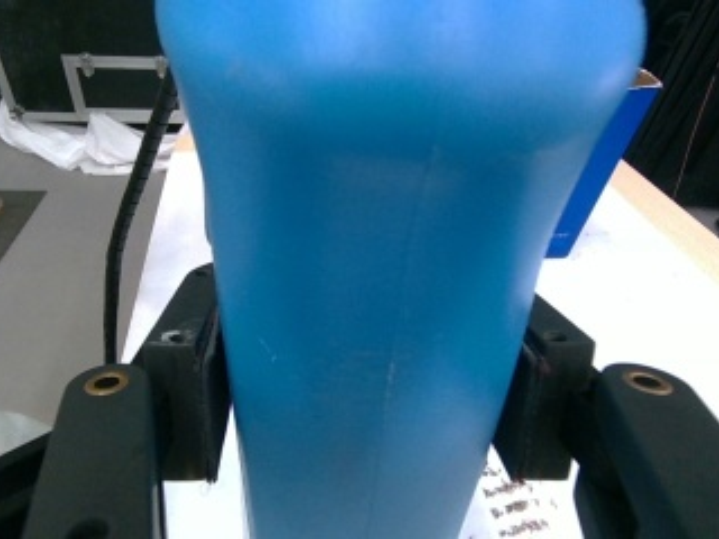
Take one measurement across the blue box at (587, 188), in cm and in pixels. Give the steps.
Actual size ~ 15.9 cm
Edges: (550, 256), (650, 75)
Size in the image = sqrt((650 - 550)**2 + (256 - 75)**2) = 207 px
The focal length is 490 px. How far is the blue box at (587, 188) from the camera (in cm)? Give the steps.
Depth = focal length * actual size / size in the image = 490 * 15.9 / 207 = 37.6 cm
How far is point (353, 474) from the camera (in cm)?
7.5
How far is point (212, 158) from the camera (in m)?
0.05
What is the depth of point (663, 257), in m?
0.46
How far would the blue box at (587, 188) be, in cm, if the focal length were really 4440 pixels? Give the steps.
Depth = focal length * actual size / size in the image = 4440 * 15.9 / 207 = 341.0 cm
